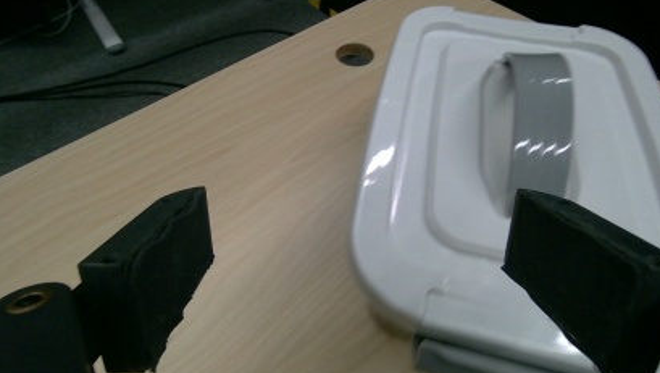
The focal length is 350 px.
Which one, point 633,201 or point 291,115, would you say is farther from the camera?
point 291,115

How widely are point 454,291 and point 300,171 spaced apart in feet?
0.71

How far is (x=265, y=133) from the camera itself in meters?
0.38

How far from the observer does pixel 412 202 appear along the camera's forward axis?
188mm

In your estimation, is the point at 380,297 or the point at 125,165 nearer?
the point at 380,297

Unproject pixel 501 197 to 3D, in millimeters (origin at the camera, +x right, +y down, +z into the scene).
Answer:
(96, 6, 197)

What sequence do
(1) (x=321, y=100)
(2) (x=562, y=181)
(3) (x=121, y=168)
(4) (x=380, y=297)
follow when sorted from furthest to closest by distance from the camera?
(1) (x=321, y=100)
(3) (x=121, y=168)
(2) (x=562, y=181)
(4) (x=380, y=297)

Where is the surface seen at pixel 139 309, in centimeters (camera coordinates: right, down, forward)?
(-3.4, 2.2, 6.2)

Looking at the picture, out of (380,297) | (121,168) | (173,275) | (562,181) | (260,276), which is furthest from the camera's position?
(121,168)

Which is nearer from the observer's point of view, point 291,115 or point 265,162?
point 265,162

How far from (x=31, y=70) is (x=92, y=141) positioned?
144.1 cm

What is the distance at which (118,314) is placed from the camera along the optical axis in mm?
61

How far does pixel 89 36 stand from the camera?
4.951 feet

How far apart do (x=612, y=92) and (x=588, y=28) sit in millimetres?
60

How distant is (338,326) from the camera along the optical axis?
10.57 inches

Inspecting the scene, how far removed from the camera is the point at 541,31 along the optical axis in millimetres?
268

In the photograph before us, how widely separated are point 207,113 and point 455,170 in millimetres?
290

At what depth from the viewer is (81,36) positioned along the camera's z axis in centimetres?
150.8

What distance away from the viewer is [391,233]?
0.569 feet

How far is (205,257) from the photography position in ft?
0.29

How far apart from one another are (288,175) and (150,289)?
28.2cm

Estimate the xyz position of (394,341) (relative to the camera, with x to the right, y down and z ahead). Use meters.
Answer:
(0.049, 0.117, 0.263)

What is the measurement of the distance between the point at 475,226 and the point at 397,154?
5.7 centimetres
